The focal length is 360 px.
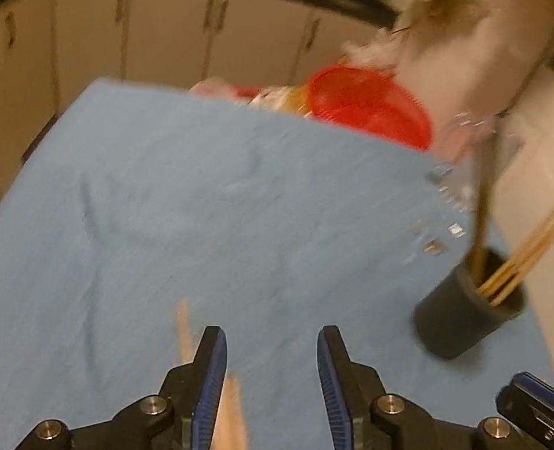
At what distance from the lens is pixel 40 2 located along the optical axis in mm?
971

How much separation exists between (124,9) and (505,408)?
5.211 ft

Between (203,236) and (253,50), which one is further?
(253,50)

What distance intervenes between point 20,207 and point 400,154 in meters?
0.56

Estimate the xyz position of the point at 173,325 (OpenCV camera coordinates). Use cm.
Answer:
(-8.4, 8.1, 27.3)

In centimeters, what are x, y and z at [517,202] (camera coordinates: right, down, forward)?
(48.8, -5.2, 60.5)

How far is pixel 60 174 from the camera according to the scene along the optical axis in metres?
0.34

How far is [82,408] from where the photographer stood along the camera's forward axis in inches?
7.99

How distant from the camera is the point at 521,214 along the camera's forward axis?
0.59m

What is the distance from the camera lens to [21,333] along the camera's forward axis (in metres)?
0.22

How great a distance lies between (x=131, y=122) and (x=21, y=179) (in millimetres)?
170

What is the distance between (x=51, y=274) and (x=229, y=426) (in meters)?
0.20

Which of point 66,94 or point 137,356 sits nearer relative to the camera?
point 137,356

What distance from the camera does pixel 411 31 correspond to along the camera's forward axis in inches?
43.78

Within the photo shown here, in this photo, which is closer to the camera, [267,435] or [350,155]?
[267,435]

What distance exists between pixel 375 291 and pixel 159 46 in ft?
4.53

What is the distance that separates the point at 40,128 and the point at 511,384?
1785 mm

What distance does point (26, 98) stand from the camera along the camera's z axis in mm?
1132

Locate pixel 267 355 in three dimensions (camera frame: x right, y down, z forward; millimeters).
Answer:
(-8, 106, 278)

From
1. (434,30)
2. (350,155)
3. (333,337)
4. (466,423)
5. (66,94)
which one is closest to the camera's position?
(333,337)

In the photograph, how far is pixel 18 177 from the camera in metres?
0.33

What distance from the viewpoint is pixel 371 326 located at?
1.066ft

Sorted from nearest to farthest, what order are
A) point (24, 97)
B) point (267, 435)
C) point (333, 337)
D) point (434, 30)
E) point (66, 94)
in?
point (333, 337), point (267, 435), point (434, 30), point (24, 97), point (66, 94)
